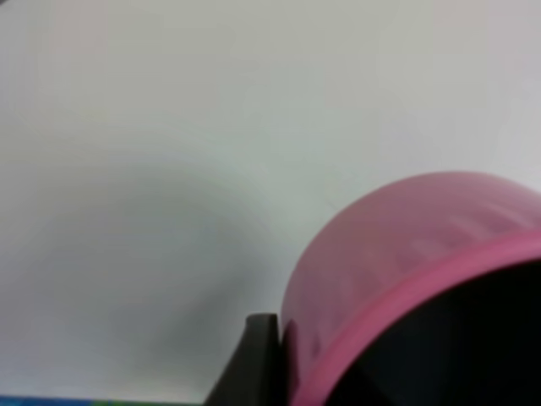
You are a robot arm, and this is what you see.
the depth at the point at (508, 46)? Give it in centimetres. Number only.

27.7

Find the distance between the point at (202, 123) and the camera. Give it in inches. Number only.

10.4

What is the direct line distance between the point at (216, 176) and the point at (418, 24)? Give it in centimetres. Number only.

13.4

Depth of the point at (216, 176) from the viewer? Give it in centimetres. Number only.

26.5

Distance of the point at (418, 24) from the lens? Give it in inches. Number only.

10.8

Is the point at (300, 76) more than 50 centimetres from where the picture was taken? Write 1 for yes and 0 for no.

0

